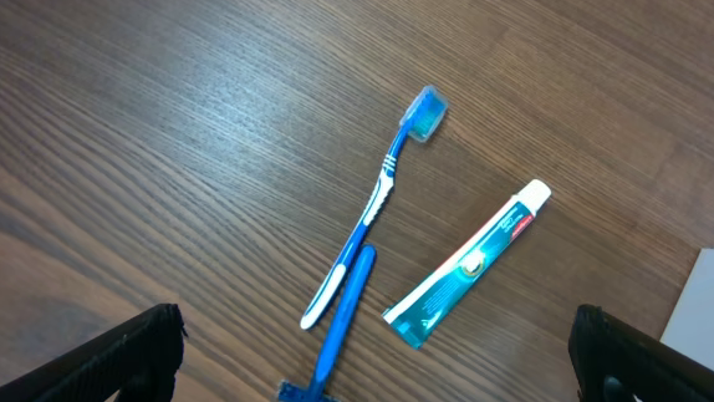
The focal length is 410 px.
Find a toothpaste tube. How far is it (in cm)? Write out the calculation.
Position in the image: (418, 313)
Opposite edges: (398, 333), (545, 185)
Size in the image = √((545 − 398)² + (333 − 185)²) = 209 px
Actual size ≈ 14.5 cm
Depth = focal length × actual size ÷ size in the image = 410 × 14.5 ÷ 209 = 28.4 cm
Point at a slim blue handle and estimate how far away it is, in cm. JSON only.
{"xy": [357, 280], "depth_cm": 26.7}
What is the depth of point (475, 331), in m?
0.28
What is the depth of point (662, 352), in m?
0.07
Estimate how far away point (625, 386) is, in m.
0.08
